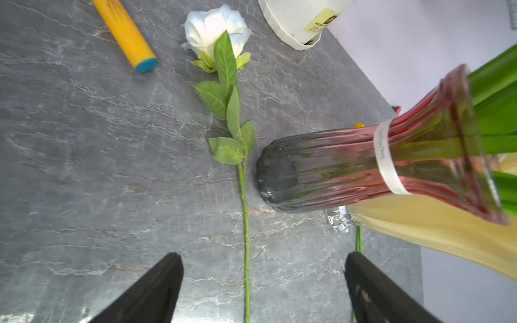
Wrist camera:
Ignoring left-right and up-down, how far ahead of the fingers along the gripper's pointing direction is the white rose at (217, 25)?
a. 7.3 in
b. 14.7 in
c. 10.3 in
a
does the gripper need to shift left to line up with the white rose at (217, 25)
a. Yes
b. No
a
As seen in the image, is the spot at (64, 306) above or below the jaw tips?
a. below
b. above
a
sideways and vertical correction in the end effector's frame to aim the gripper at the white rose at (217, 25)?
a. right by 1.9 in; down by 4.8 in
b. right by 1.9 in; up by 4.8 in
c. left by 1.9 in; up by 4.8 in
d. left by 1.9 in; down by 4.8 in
c
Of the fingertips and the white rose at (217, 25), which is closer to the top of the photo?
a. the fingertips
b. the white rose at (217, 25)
b
